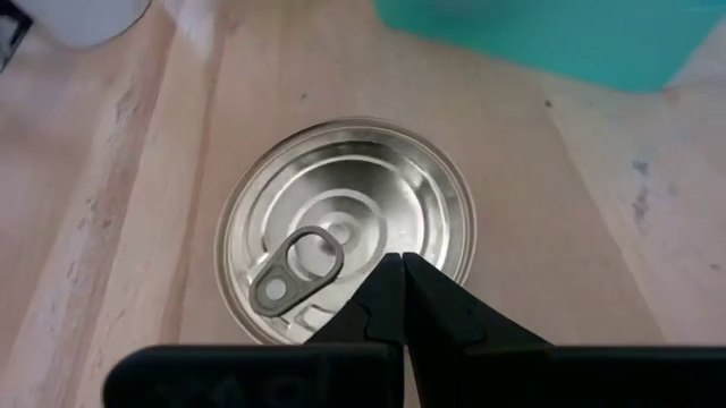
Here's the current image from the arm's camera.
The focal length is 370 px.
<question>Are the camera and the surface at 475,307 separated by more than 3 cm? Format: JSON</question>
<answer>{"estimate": true}</answer>
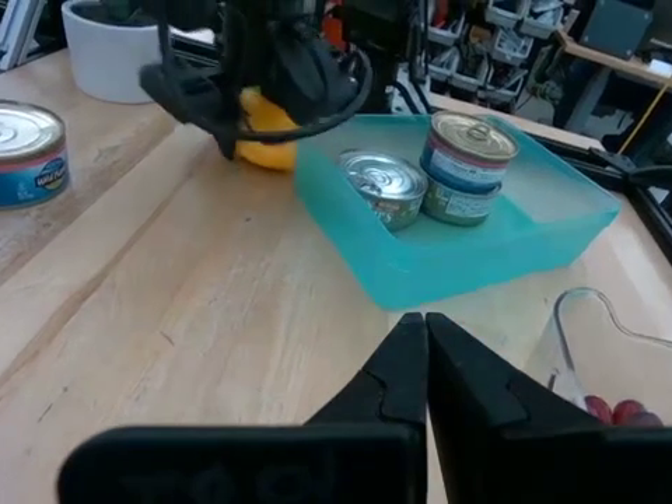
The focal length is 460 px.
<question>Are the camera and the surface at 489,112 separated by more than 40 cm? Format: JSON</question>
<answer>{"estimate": true}</answer>
